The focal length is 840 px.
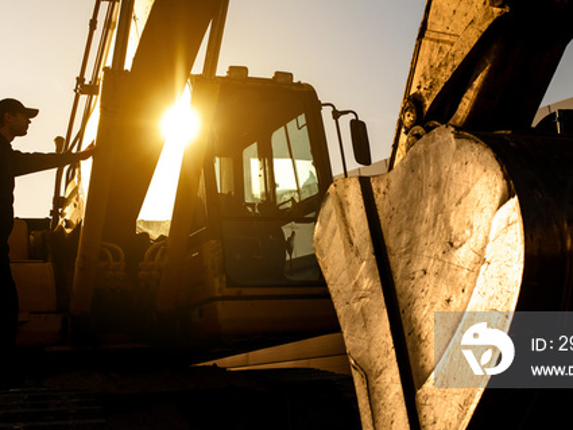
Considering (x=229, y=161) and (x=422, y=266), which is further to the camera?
(x=229, y=161)

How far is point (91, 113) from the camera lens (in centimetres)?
546

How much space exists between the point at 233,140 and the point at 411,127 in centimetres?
323

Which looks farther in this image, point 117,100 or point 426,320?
point 117,100

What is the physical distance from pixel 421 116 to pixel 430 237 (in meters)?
0.48

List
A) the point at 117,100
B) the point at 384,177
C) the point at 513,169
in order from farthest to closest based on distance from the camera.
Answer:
1. the point at 117,100
2. the point at 384,177
3. the point at 513,169

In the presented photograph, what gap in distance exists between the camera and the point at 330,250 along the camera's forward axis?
2500 millimetres

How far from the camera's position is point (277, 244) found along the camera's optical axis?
17.9ft

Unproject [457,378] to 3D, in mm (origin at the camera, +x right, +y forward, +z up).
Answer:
(394, 1981, -377)

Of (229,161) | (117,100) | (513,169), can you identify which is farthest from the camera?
(229,161)

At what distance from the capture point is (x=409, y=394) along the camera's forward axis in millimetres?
2148

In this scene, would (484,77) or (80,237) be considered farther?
(80,237)

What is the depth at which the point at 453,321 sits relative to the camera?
2014 millimetres

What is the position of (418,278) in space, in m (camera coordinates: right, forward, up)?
(0.33, 2.16, -0.16)

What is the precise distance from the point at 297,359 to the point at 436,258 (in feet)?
17.2

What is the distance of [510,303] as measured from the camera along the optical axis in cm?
187

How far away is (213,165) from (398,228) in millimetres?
3273

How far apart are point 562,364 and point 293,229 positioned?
3608 mm

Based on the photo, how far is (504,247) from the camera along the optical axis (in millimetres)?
1910

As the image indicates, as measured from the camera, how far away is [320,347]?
683 cm

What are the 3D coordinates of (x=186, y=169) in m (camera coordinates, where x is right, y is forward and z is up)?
(-0.59, 4.96, 0.27)

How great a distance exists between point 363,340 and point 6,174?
2731 mm

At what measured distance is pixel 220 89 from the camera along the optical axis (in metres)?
5.52
